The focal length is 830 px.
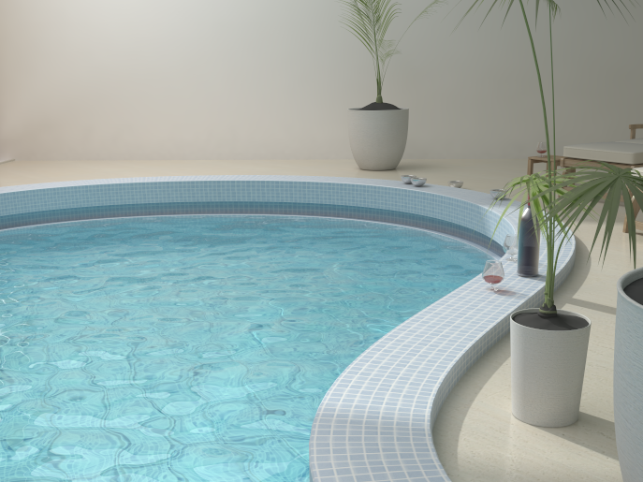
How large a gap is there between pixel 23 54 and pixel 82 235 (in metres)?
4.20

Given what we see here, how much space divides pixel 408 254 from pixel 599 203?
1719 mm

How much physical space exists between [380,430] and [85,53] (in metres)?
8.74

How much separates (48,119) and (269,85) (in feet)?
9.26

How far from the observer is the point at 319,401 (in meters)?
3.49

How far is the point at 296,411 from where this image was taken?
338 cm

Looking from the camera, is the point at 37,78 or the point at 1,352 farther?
the point at 37,78

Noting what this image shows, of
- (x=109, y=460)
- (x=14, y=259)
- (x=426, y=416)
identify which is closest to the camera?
(x=426, y=416)

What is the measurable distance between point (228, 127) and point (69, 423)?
23.5 ft

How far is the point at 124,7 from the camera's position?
995 cm

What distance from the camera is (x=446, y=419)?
2.68 meters

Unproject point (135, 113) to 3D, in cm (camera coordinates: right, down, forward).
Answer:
(-229, -156, 1020)

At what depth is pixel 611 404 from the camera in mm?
2793

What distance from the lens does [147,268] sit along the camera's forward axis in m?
5.84

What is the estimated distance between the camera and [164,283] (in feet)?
17.8

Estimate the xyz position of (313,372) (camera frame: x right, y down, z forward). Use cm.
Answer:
(-4, 61, 381)

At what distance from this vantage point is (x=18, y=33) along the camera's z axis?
33.2 feet

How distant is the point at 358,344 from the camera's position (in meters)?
4.19

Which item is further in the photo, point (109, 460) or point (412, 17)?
point (412, 17)

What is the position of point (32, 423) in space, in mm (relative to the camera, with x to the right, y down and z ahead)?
(-1162, 733, 3279)

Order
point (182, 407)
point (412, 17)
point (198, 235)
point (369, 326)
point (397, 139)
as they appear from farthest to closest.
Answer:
1. point (412, 17)
2. point (397, 139)
3. point (198, 235)
4. point (369, 326)
5. point (182, 407)

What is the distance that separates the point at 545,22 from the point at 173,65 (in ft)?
14.3
